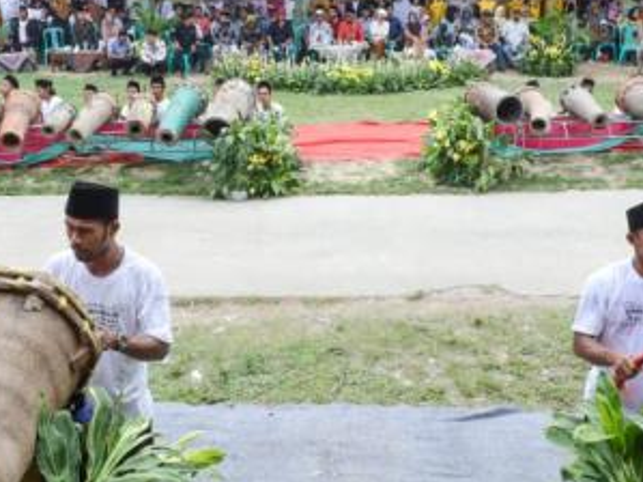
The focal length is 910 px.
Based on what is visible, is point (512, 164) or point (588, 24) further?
point (588, 24)

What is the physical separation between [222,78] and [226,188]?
7.69 m

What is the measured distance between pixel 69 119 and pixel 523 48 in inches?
423

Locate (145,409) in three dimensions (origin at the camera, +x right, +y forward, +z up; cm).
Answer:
(-83, 423, -79)

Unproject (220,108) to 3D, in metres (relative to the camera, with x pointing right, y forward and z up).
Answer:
(-1.19, 10.69, 1.55)

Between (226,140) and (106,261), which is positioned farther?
(226,140)

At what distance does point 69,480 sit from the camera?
2.70 metres

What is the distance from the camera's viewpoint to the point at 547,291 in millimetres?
7482

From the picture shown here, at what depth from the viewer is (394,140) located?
1245cm

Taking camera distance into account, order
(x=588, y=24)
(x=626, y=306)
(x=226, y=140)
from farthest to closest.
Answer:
(x=588, y=24) > (x=226, y=140) > (x=626, y=306)

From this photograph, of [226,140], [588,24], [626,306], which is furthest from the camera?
[588,24]

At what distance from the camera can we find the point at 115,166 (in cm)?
1132

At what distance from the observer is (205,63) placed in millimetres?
19358

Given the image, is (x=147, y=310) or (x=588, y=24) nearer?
(x=147, y=310)

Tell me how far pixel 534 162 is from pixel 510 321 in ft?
15.2

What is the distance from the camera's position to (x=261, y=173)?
1011 cm

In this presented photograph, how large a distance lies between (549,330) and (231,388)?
96.7 inches

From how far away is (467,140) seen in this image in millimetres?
10345

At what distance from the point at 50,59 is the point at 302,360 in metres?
15.6

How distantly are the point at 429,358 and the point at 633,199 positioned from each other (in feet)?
14.9

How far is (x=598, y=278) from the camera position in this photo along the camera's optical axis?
158 inches

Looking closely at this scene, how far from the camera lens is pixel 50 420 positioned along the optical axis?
2825 mm

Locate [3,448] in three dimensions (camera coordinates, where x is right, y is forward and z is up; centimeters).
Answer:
(-91, 258, -60)
